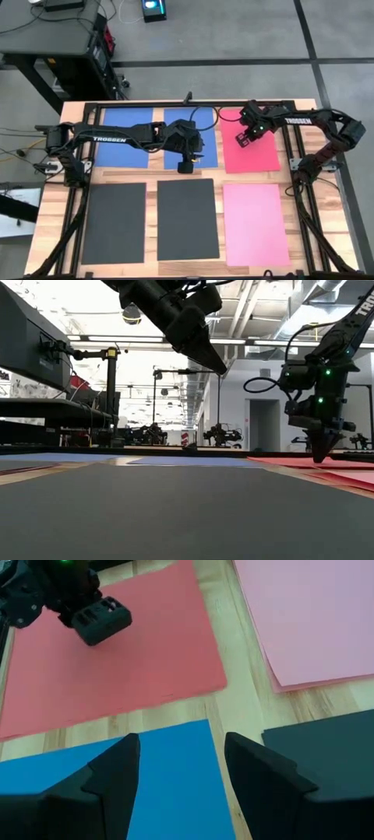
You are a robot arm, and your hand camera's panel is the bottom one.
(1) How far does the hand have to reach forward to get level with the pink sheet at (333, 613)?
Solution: 21.4 centimeters.
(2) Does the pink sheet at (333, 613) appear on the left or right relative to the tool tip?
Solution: Right.
